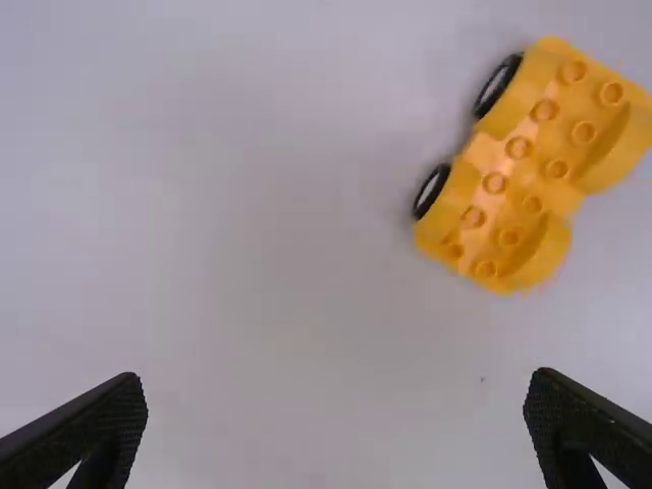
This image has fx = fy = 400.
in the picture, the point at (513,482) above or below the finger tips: below
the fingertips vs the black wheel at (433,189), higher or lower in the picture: lower
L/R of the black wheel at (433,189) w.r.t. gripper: right
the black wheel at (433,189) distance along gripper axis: 8 centimeters
